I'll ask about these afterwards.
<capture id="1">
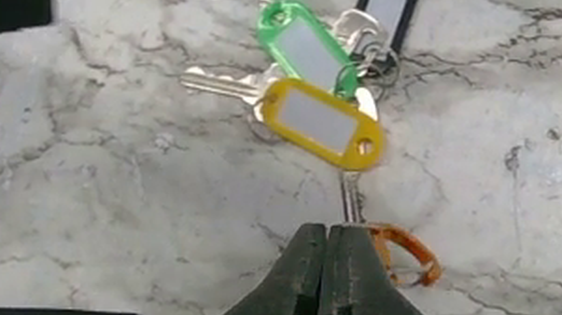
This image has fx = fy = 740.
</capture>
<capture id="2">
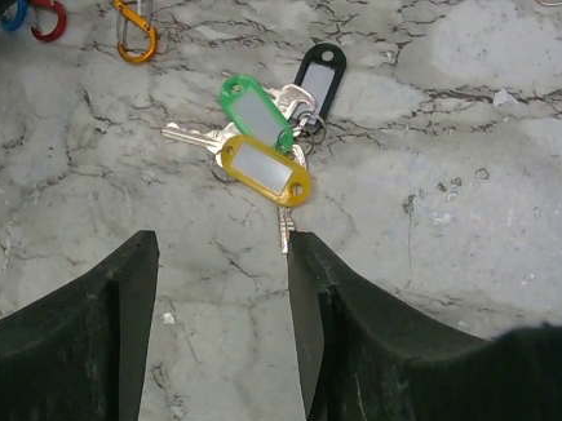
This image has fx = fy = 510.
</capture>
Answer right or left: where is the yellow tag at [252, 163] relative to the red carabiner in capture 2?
right
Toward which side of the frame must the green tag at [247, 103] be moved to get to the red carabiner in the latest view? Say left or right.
left
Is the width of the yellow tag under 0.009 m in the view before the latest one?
no
